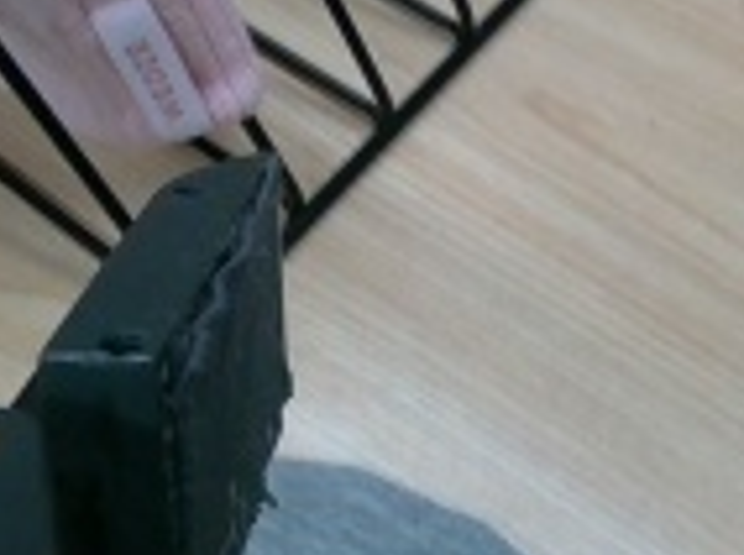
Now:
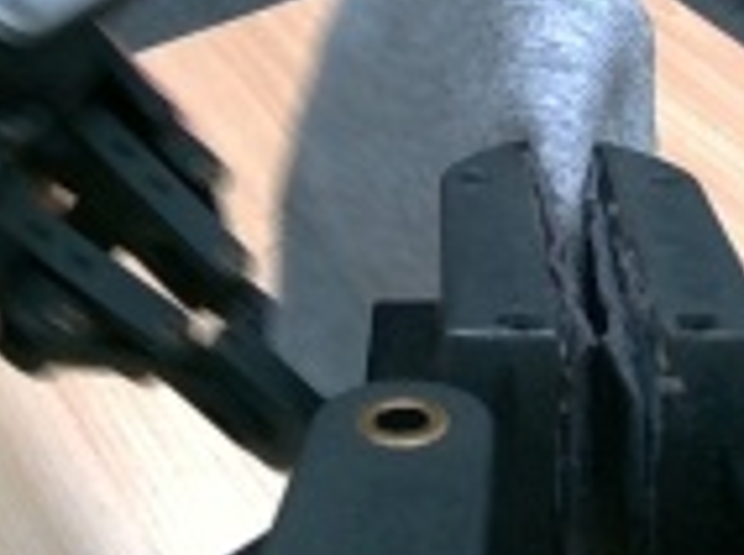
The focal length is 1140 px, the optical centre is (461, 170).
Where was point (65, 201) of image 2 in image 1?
out of view
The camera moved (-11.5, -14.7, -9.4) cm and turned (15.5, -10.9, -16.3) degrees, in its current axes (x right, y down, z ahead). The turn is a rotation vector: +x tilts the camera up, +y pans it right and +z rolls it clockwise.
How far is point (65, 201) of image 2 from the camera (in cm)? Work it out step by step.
Same point in image 1: out of view, so can't triangulate
Depth by eye ≈ 25.2 cm
